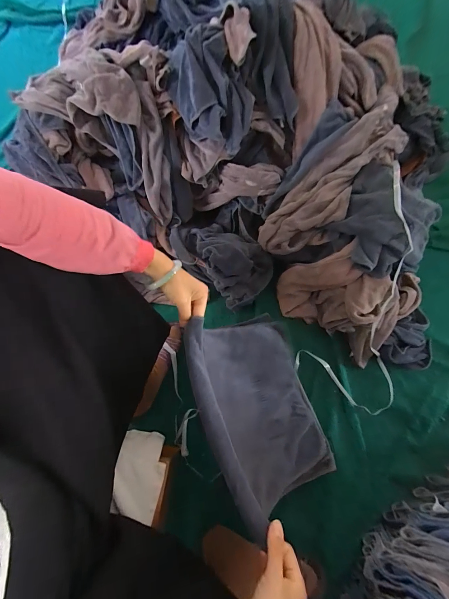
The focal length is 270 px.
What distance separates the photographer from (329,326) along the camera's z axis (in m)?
0.648

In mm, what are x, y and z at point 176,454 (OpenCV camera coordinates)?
(-103, 333, 583)

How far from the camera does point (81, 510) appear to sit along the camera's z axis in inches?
12.78

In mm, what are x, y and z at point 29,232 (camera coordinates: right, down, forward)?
(-209, -72, 291)

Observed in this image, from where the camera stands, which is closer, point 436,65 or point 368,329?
point 368,329

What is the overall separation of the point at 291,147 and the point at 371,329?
476 millimetres

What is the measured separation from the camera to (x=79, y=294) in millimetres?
396

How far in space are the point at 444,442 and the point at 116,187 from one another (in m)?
0.964

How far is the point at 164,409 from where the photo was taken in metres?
0.612

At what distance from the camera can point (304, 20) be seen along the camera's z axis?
0.544m

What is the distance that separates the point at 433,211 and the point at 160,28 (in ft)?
2.746

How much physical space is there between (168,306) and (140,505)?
42.0 cm

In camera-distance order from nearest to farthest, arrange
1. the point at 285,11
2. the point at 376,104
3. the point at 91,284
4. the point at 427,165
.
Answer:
the point at 91,284 < the point at 285,11 < the point at 376,104 < the point at 427,165

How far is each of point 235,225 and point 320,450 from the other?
1.816ft

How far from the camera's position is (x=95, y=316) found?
0.419 meters

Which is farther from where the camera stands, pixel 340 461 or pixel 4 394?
pixel 340 461

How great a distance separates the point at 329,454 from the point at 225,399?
0.811 ft

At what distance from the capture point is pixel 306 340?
671 millimetres

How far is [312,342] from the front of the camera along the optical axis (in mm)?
672

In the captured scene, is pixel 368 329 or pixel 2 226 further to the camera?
pixel 368 329

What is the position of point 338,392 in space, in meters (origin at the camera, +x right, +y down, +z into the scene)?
(0.266, 0.217, 0.633)

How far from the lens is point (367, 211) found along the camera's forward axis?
1.890 feet

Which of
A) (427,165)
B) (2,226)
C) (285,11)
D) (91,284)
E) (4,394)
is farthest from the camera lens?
(427,165)
